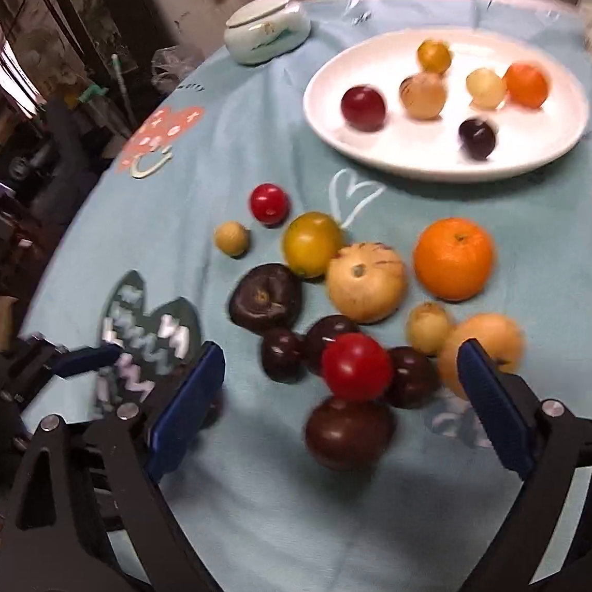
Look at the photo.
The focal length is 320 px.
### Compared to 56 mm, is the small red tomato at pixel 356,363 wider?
no

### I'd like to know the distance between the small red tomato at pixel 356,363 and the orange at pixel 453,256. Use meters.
About 0.072 m, straight-line.

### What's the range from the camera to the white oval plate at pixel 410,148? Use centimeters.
About 23.2 cm from the camera.

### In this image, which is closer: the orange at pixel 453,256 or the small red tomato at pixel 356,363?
The small red tomato.

